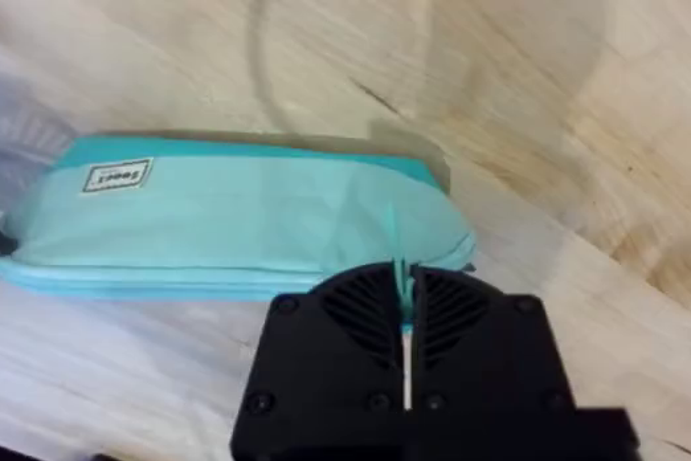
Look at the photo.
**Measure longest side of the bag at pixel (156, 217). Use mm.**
Somewhere around 224 mm.

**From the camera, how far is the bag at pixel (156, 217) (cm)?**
I'd say 22.7 cm.

